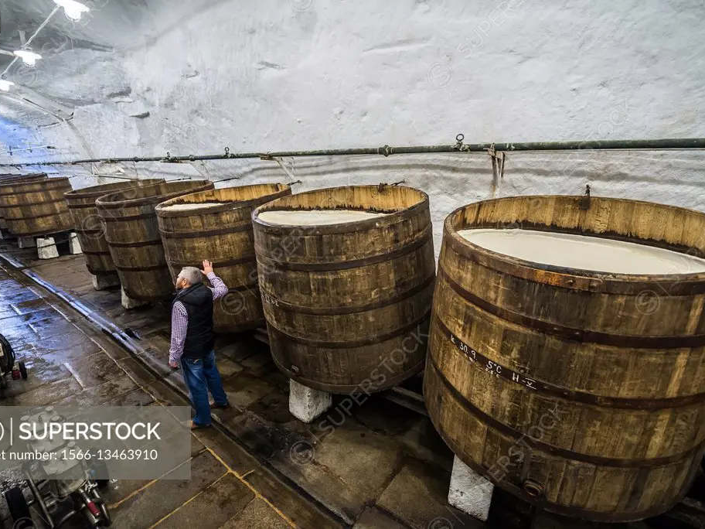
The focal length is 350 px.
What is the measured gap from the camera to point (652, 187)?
253cm

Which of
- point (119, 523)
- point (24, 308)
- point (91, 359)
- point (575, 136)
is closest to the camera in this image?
point (119, 523)

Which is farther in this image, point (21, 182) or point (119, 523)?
point (21, 182)

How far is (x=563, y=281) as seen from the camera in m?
1.29

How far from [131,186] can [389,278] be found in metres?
6.04

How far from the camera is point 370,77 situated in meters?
3.85

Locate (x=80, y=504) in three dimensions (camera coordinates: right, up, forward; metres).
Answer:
(-1.73, -1.53, 2.27)

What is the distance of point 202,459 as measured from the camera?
2824 millimetres

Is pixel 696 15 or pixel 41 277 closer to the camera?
pixel 696 15

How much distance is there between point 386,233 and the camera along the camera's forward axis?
2384 millimetres

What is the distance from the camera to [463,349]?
67.0 inches

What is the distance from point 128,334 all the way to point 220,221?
2.44m

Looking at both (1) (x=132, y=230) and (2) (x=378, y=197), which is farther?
(1) (x=132, y=230)

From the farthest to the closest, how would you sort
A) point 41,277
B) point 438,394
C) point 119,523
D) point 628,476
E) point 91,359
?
1. point 41,277
2. point 91,359
3. point 119,523
4. point 438,394
5. point 628,476

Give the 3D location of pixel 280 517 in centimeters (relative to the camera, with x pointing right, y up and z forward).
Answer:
(-48, -168, 234)

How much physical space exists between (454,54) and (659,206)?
2168 mm

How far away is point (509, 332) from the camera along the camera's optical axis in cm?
147

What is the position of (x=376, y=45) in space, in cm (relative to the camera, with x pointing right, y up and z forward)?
(26, 232, 370)

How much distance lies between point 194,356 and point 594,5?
412cm

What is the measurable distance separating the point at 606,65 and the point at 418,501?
340 centimetres

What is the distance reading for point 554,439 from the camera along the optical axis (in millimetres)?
1489

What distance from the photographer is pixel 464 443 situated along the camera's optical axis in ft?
5.95

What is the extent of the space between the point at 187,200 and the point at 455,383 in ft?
13.8
